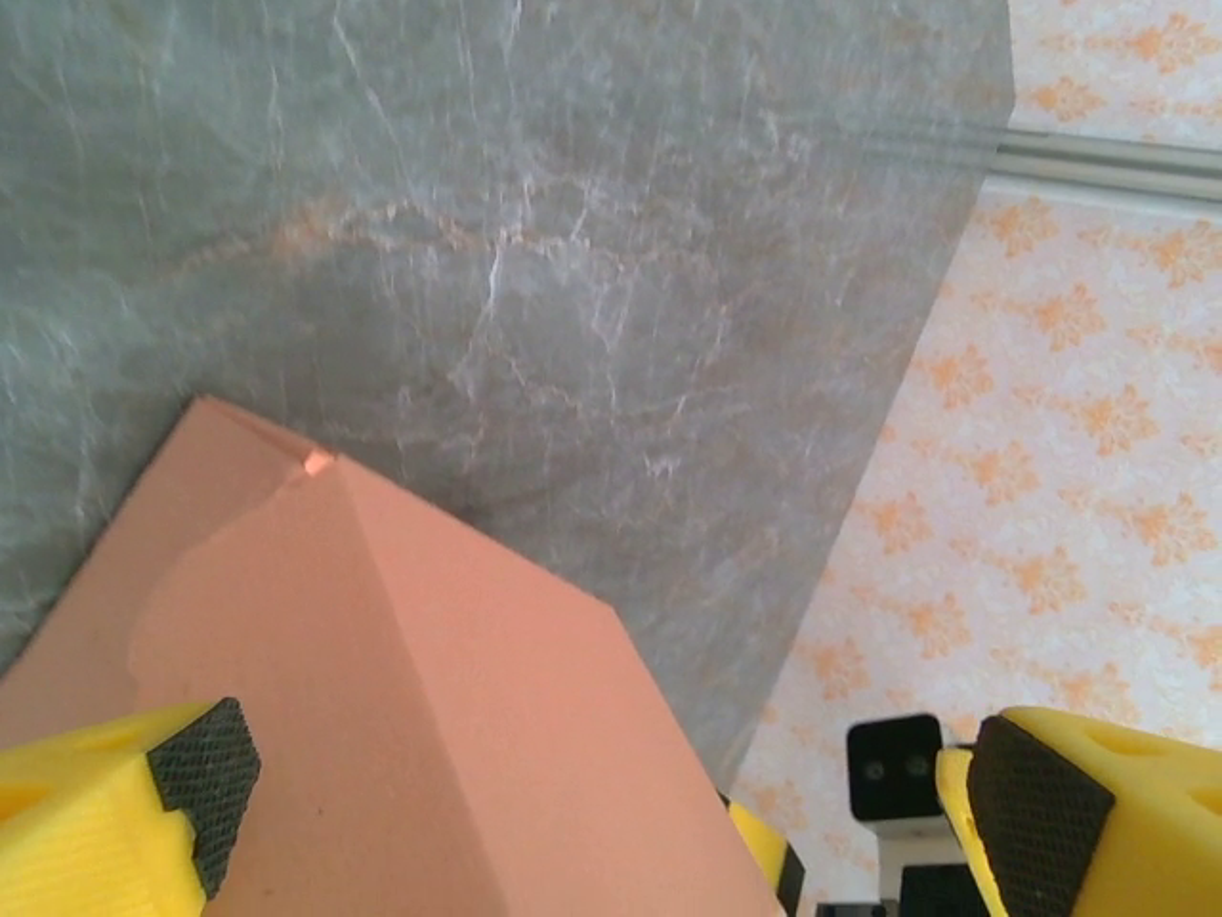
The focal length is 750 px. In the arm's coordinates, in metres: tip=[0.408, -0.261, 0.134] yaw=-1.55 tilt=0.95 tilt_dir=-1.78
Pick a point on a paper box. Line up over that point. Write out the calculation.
Paper box: pixel (478, 753)
Going straight down, the gripper lands at: (241, 498)
Error right in the picture ≈ -0.002 m
Error up in the picture ≈ -0.024 m
Picture right, in the arm's axes = (cos(yaw), sin(yaw)) = (cos(-1.55), sin(-1.55)) = (0.021, -1.000)
Picture up, in the arm's axes = (-sin(yaw), cos(yaw)) = (1.000, 0.021)
Move = error right × picture right + error up × picture up = -0.002 × (0.021, -1.000) + (-0.024) × (1.000, 0.021) = (-0.024, 0.001) m
Goal = tip + move = (0.408, -0.261) + (-0.024, 0.001) = (0.384, -0.260) m
Distance to move = √((-0.024)² + 0.001²) = 0.024 m
Already lined up (within 0.02 m)? 0.024 ≥ 0.02, so no
